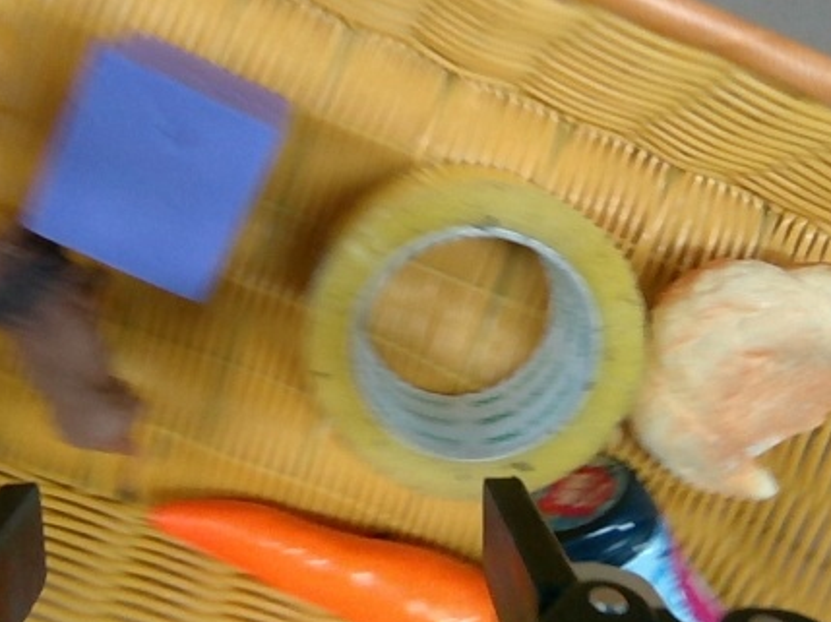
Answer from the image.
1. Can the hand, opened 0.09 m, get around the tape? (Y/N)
N.
